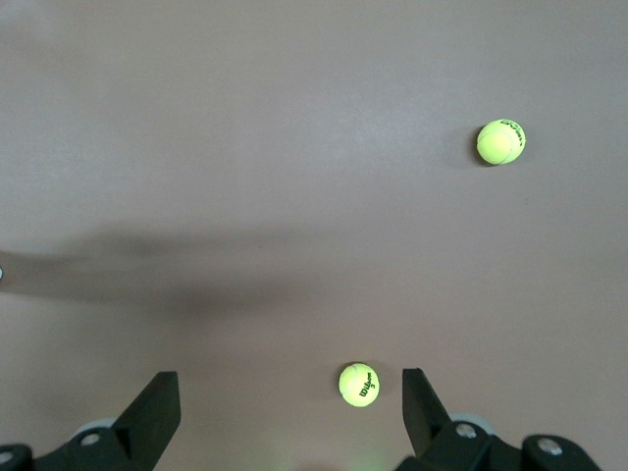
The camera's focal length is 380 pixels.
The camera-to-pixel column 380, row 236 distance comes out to 0.634 metres.
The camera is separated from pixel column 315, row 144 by 0.611 metres.
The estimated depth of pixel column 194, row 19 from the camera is 0.583 metres.
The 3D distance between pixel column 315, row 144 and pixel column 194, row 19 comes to 0.267 metres.
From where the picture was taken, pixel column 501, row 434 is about 0.689 metres away.
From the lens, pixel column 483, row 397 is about 0.678 metres away.
